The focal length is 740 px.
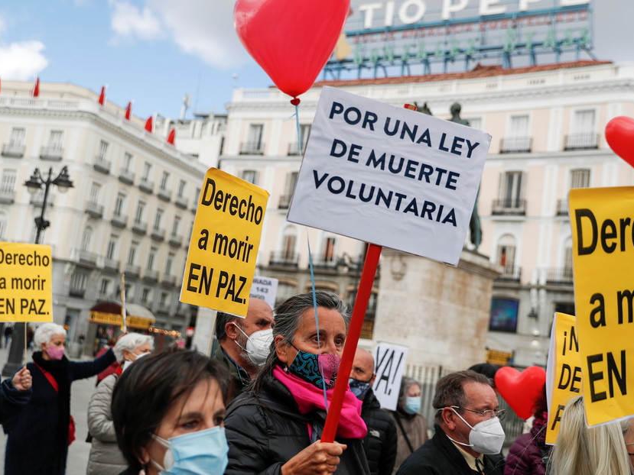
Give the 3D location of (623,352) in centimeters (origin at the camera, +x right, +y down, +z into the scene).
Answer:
(120, 45, 293)

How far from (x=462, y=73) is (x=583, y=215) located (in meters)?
38.5

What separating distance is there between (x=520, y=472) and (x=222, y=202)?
2.78 m

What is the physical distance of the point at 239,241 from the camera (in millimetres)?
5588

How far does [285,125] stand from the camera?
137ft

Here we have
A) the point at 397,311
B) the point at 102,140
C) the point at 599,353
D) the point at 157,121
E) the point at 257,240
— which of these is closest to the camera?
the point at 599,353

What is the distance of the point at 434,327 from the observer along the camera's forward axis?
11888 mm

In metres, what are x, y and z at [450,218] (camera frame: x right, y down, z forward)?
(0.55, -0.08, 3.07)

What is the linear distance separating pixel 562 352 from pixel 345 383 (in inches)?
94.1

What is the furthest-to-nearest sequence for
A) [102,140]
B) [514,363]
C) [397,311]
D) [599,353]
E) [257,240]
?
1. [102,140]
2. [514,363]
3. [397,311]
4. [257,240]
5. [599,353]

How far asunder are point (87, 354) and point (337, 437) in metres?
43.6

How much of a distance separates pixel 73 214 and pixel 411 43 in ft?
72.5

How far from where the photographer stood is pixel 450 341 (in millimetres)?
12267

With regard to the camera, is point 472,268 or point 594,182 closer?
point 472,268

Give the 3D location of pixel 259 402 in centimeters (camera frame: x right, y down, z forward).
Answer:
(-22, 64, 285)

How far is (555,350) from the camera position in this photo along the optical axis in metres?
4.07

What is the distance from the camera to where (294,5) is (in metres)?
3.78

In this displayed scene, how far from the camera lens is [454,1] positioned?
40.8m

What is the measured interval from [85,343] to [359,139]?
1698 inches

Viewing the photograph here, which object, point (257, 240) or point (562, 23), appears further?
point (562, 23)

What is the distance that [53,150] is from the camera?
44.2 m

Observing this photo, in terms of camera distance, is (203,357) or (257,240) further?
(257,240)

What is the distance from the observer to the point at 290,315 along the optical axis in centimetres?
320
